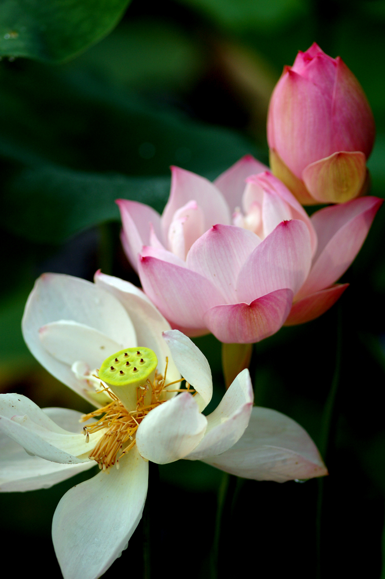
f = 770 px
Is the point at (64, 9) in front of the green seed pod, as seen from the camera?
a. Yes b. No
b
Of the point at (210, 487) and the point at (312, 279), which has the smaller depth?
a. the point at (210, 487) b. the point at (312, 279)
b
So how far away from us is the white petal near (75, 309) in this picture?
a. 28.6 cm b. 17.1 cm c. 48.0 cm d. 80.5 cm
c
Work out how far the point at (312, 279) is from the green seed pod near (128, 373).
a. 23.7 cm b. 6.3 cm c. 12.2 cm d. 3.2 cm
c
Looking at this photo, what's the depth of the point at (213, 291)?
a. 126.4 cm b. 25.1 cm c. 43.0 cm d. 73.8 cm
c
